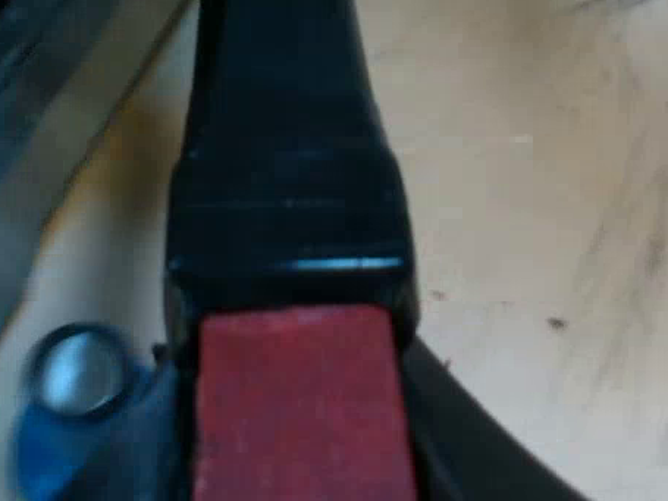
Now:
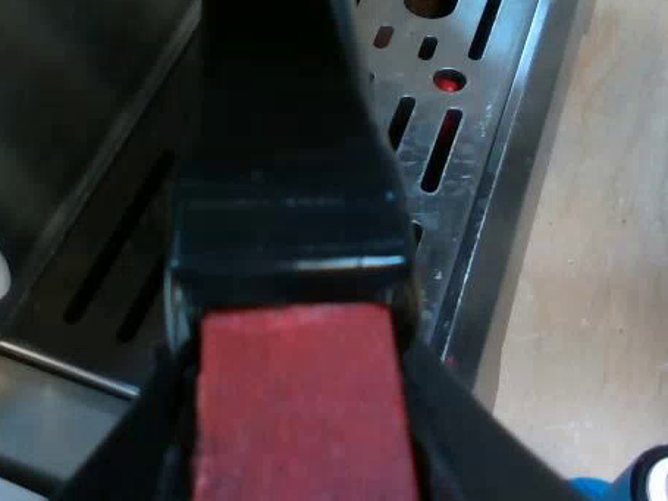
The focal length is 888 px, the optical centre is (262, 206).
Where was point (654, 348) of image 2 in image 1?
hidden
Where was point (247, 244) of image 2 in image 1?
moved
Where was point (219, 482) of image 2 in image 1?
moved
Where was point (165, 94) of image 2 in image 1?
out of view
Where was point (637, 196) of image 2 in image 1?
hidden
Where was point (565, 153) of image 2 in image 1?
hidden
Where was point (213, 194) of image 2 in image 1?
moved
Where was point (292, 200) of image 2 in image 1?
moved
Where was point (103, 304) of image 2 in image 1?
out of view
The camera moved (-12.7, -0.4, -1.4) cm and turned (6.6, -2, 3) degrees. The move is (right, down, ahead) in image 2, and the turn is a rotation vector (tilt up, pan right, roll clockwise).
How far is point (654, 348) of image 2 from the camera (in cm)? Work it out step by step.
Same point in image 1: hidden, so can't triangulate
Depth ≈ 29.9 cm
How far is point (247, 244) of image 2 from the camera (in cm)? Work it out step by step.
Same point in image 1: it moved, so can't triangulate
Depth ≈ 8.9 cm
